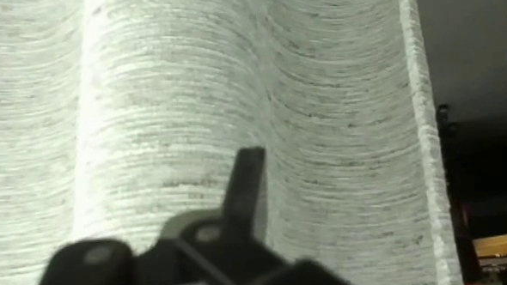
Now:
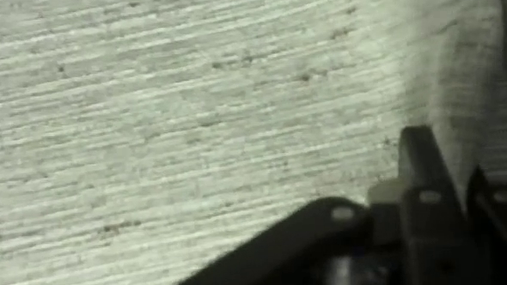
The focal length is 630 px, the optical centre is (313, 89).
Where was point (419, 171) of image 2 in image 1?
on the gripper
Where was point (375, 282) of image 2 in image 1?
on the gripper
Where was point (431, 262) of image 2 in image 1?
on the gripper
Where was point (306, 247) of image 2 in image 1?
on the gripper
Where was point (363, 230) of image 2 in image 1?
on the gripper
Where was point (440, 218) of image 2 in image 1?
on the gripper
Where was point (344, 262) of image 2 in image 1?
on the gripper
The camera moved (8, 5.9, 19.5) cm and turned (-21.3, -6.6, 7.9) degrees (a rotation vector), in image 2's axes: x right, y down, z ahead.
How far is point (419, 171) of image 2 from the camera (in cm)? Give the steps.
Match in image 1: it moves with the camera, so can't triangulate
Estimated depth ~ 14.0 cm
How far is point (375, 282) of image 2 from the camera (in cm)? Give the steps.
Match in image 1: it moves with the camera, so can't triangulate
Estimated depth ~ 12.4 cm
